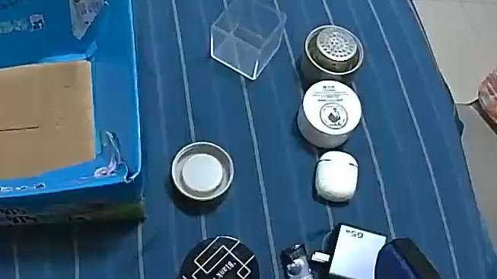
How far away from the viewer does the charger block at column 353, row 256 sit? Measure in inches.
18.3 inches
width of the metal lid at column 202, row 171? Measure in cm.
7.1 centimetres
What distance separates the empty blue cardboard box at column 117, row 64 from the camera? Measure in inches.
20.5 inches
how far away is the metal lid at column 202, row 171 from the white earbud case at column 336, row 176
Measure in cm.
15.4 centimetres
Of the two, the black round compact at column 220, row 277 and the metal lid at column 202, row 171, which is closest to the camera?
The black round compact
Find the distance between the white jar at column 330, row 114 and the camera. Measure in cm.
53.7 centimetres
